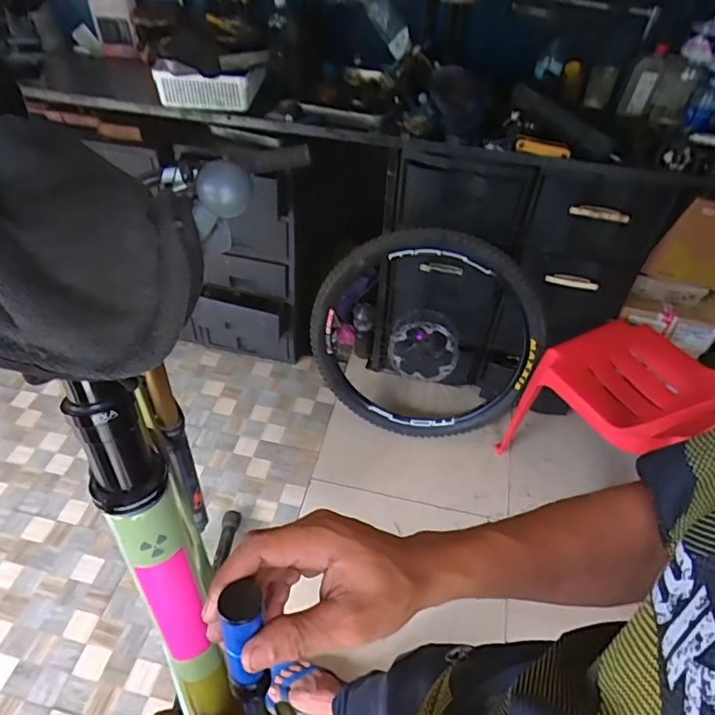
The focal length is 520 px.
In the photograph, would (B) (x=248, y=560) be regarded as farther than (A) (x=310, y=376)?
No

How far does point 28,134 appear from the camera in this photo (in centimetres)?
20.0

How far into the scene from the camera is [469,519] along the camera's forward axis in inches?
57.10

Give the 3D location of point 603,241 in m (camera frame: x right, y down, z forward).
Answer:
(0.623, -0.294, 1.306)

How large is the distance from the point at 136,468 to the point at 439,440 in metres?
1.417

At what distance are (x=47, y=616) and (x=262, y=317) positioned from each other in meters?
0.970

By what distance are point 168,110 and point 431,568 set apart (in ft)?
4.518

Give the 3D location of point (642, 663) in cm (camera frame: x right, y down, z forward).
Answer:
(15.2, 16.3, 27.4)

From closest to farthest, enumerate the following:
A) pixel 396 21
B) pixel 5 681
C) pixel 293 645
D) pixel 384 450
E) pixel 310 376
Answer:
pixel 293 645 < pixel 5 681 < pixel 396 21 < pixel 384 450 < pixel 310 376

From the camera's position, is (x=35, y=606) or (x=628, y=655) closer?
(x=628, y=655)

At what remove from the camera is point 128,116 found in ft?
4.512

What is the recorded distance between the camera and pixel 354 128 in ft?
4.125

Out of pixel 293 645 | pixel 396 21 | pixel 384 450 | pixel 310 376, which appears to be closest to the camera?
pixel 293 645

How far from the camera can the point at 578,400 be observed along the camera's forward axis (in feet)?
4.110

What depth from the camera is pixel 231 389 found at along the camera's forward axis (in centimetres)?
179.8

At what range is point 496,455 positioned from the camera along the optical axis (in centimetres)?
162.0

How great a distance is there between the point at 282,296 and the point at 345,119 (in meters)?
0.611

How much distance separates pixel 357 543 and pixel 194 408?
1.497 meters

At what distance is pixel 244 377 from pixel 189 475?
76.8cm

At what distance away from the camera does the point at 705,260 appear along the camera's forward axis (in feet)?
4.432

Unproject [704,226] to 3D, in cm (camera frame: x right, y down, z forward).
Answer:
(85.7, -32.4, 127.5)

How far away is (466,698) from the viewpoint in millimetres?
474
